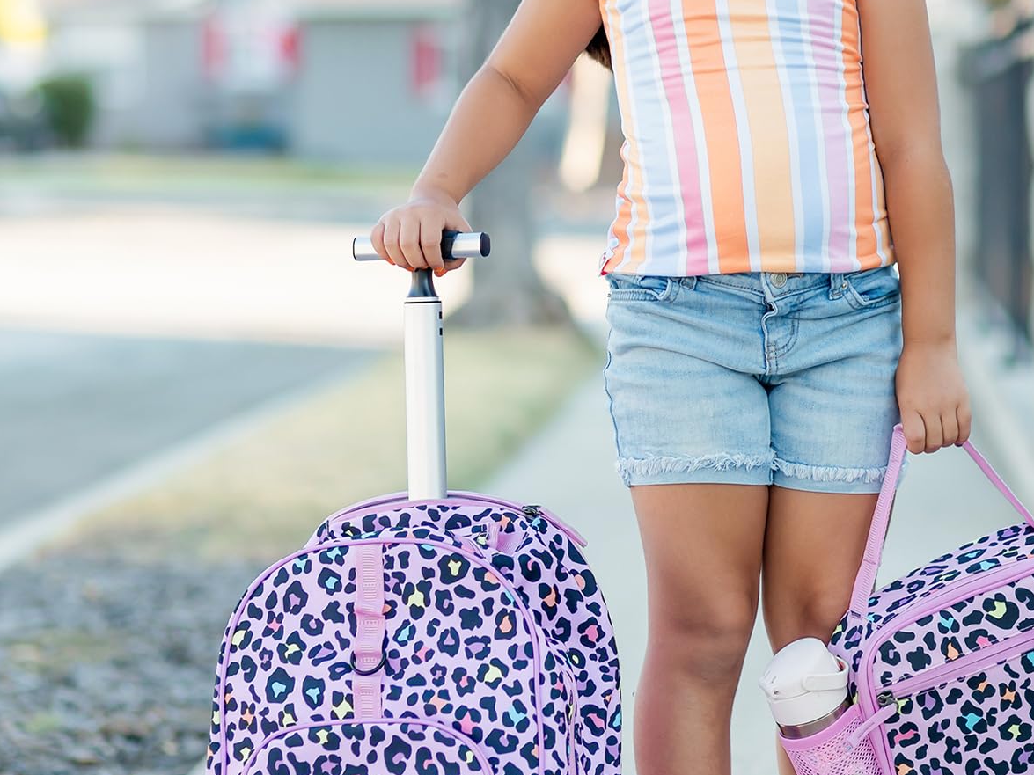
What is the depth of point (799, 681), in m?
2.676
